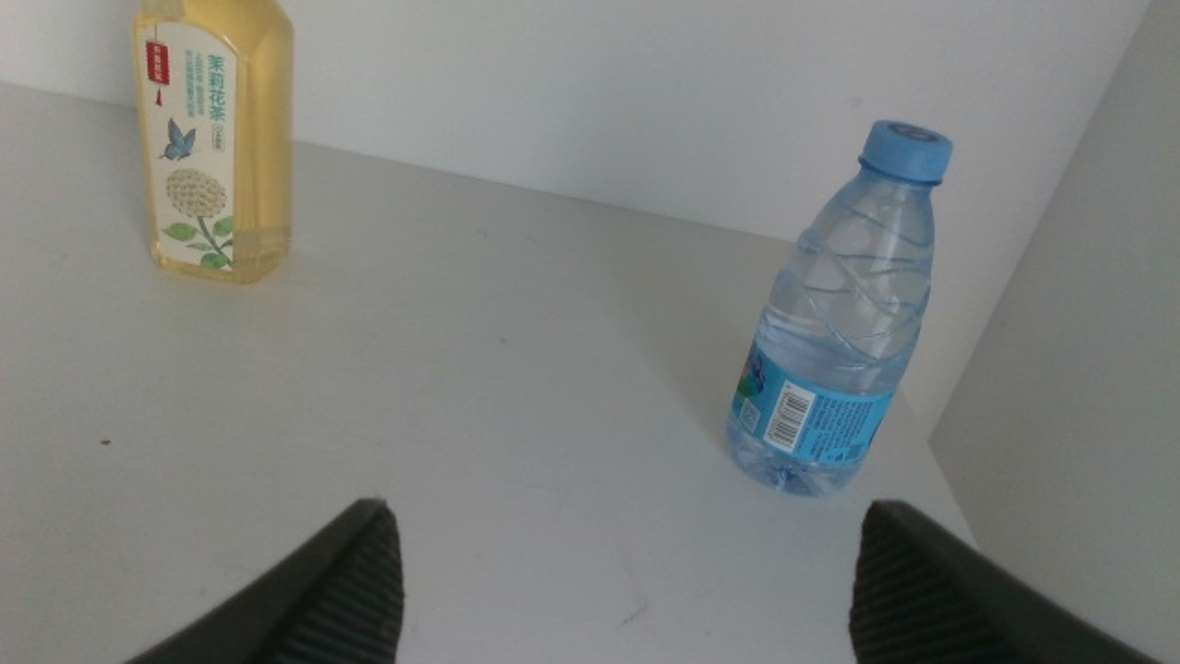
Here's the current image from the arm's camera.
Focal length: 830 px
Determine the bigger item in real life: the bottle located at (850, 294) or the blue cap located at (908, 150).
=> bottle
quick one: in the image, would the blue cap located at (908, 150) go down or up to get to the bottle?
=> down
